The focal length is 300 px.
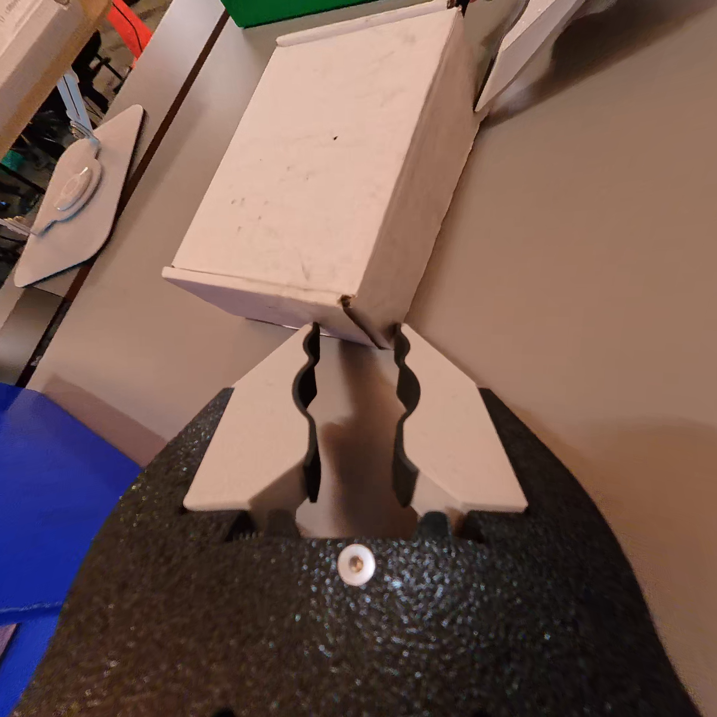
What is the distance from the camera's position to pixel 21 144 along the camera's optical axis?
4.972ft

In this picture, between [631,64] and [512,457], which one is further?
[631,64]

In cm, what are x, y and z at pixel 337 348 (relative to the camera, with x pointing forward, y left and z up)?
(16.9, 1.2, 0.6)

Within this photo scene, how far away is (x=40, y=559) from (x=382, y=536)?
11.4 cm

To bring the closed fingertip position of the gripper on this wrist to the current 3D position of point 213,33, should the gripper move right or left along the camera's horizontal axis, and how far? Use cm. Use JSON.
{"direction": "left", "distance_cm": 17.3}

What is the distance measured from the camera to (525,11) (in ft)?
0.449

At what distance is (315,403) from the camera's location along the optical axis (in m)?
0.164

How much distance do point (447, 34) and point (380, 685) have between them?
20.8 cm

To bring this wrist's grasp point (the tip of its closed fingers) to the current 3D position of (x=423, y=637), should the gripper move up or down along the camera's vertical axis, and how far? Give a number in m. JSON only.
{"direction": "down", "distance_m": 0.054}

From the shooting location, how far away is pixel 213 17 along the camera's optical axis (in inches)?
14.59

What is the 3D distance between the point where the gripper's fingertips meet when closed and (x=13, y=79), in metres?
0.318

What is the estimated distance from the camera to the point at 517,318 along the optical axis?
0.452 ft

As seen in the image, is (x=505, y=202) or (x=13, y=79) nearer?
(x=505, y=202)

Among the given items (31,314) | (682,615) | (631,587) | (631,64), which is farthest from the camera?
(31,314)

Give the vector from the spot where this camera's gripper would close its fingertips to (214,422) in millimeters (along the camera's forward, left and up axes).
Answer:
(-71, 39, -32)

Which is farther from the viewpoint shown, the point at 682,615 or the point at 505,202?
the point at 505,202

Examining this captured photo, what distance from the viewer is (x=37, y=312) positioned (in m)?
0.315

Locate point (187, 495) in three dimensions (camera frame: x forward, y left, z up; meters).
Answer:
(0.064, 0.037, -0.029)

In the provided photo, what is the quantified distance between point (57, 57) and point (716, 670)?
0.495 meters

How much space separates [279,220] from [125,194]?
30.3cm

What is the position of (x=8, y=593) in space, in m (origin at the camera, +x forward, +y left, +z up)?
(0.073, 0.085, -0.057)

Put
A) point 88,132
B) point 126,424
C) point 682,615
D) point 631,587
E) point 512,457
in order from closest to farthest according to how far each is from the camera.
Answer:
point 631,587 → point 512,457 → point 682,615 → point 126,424 → point 88,132

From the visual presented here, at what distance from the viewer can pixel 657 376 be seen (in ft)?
0.370

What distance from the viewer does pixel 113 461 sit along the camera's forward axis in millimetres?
184

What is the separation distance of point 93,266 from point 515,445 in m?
0.393

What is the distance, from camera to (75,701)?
0.038 meters

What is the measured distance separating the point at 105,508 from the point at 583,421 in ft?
0.658
